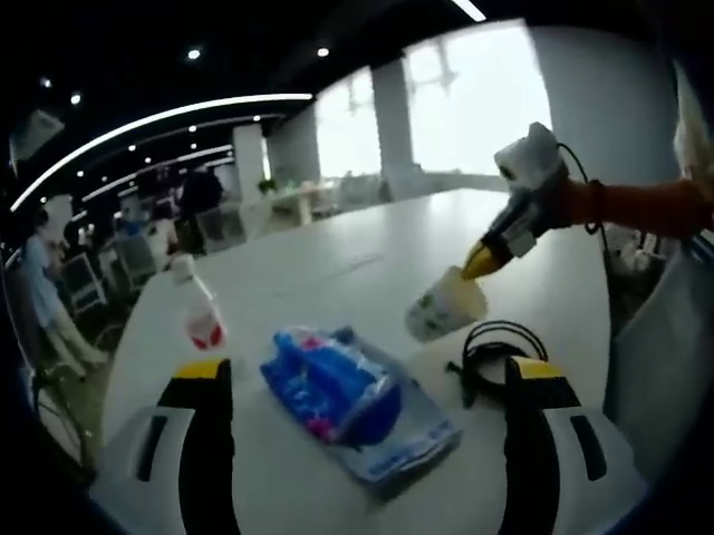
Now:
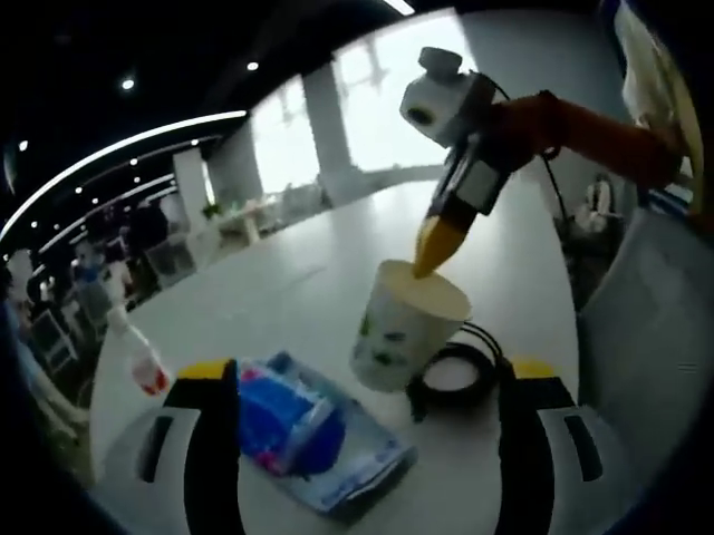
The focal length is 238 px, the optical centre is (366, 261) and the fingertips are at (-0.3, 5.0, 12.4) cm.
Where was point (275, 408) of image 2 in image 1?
[341, 377]
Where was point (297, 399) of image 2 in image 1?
[359, 372]
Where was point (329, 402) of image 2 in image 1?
[391, 379]
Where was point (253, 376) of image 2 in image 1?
[316, 345]
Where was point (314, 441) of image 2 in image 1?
[371, 414]
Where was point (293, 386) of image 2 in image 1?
[356, 359]
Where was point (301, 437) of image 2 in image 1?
[361, 408]
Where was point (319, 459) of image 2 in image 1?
[373, 431]
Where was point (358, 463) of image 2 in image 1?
[412, 438]
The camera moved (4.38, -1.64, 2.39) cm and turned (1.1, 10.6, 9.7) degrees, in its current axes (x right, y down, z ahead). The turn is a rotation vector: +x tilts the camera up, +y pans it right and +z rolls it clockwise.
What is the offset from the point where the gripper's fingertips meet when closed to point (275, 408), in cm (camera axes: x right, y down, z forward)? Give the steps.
Same point in image 1: (341, 377)
Lens distortion: too large to triangulate
Estimated depth ~ 17.9 cm
Right of the camera ~ -8.6 cm
Down from the camera ~ 13.8 cm
Offset = (right, down, depth) - fingertips = (-8.6, 13.8, 17.9) - (-0.3, 5.0, 12.4) = (-8.3, 8.8, 5.5) cm
Between the fingers? no
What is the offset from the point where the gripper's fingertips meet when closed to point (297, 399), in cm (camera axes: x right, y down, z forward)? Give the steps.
Same point in image 1: (359, 372)
Lens distortion: too large to triangulate
Estimated depth ~ 20.9 cm
Right of the camera ~ -7.2 cm
Down from the camera ~ 14.4 cm
Offset = (right, down, depth) - fingertips = (-7.2, 14.4, 20.9) - (-0.3, 5.0, 12.4) = (-6.9, 9.4, 8.5) cm
Between the fingers? no
